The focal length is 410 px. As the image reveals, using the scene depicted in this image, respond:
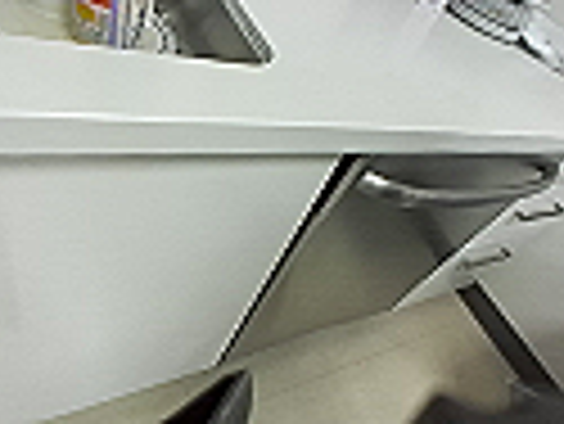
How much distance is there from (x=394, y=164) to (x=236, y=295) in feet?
1.322

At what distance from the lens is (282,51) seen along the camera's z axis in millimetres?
528

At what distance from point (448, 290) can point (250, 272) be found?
3.653 feet

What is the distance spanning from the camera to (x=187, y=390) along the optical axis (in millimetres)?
1074

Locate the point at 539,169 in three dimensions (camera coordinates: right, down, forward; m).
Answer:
(0.550, -0.092, 0.844)

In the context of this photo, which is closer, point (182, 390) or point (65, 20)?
point (65, 20)

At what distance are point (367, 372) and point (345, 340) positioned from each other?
12.0 cm

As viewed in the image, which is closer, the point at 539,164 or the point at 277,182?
the point at 277,182

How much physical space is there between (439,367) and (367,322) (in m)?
0.299

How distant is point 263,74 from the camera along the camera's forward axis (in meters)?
0.477

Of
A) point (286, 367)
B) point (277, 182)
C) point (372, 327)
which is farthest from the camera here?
point (372, 327)

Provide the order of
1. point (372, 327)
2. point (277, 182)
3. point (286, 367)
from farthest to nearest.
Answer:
point (372, 327) → point (286, 367) → point (277, 182)

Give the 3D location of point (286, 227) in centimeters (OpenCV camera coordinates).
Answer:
(0.8, 2.5, 64.6)

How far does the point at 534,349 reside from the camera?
144.4 centimetres

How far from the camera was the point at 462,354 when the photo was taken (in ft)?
4.895

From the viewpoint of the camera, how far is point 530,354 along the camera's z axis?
4.785ft

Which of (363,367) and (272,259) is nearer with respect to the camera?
(272,259)

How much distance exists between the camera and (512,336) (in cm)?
150.2

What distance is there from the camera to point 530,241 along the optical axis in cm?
139.7

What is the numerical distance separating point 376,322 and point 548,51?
3.237 ft

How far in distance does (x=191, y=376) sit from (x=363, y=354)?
56.1 cm

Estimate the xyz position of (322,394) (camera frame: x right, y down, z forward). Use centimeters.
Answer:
(12.0, 53.7, 119.6)

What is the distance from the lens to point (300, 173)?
541 millimetres
